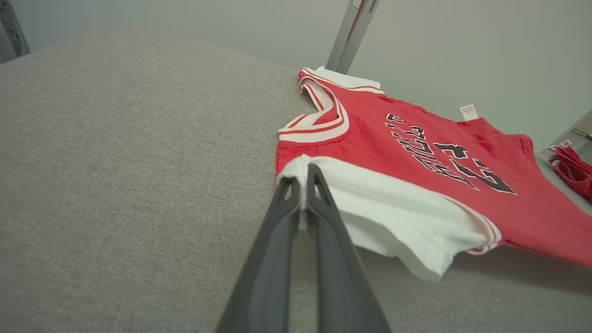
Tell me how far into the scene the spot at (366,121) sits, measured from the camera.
Maybe 29.0 centimetres.
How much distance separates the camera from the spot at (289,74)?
Roughly 37.6 centimetres from the viewpoint.
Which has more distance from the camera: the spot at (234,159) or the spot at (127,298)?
The spot at (234,159) is the more distant one.
